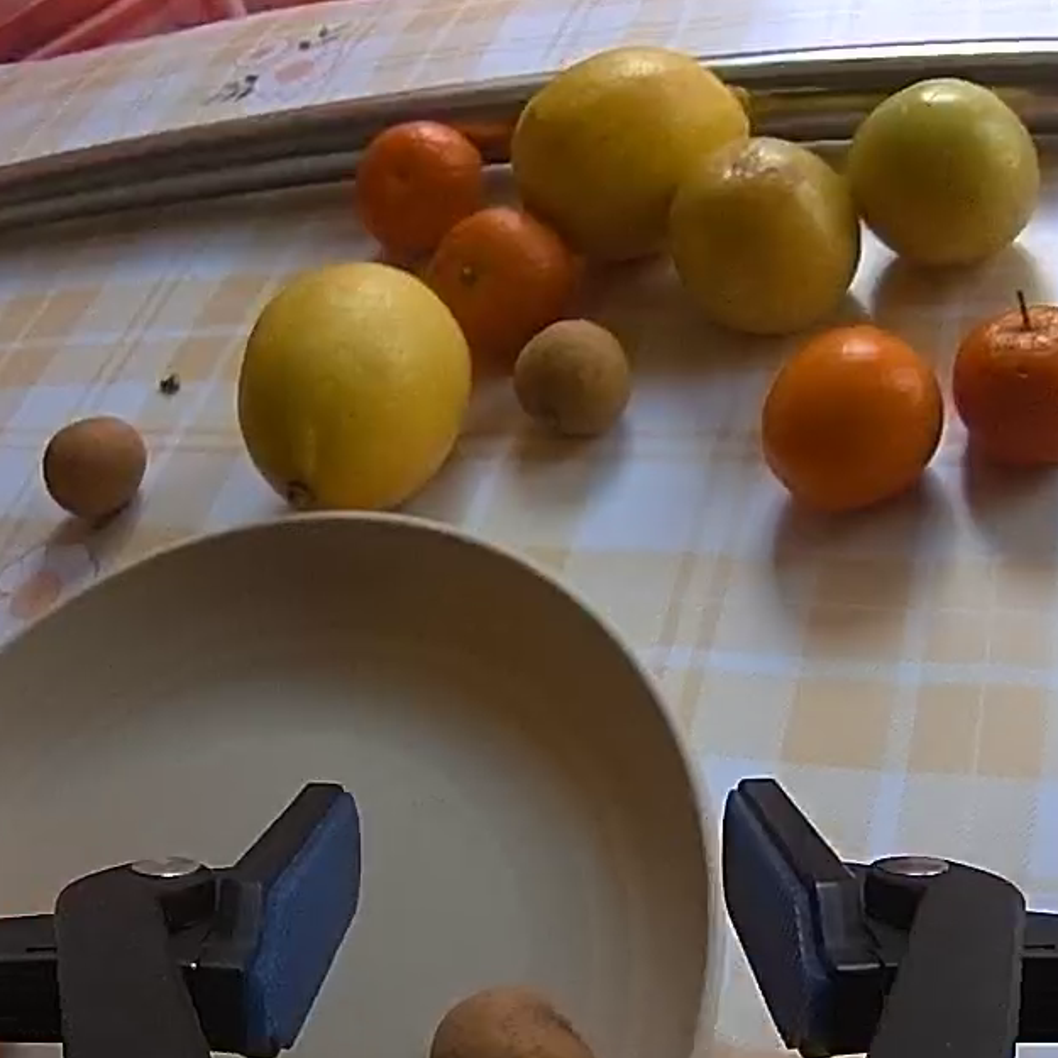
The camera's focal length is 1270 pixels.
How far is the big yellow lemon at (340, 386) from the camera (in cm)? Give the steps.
Physical size ≈ 5.4 cm
Opposite edges: (237, 386), (471, 386)
Size in the image = 471 − 237 = 234 px
Distance = focal length × physical size / size in the image = 1270 × 5.4 / 234 = 29.3 cm
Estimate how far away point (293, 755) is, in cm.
26.2
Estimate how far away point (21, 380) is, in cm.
40.5
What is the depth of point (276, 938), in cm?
9.8
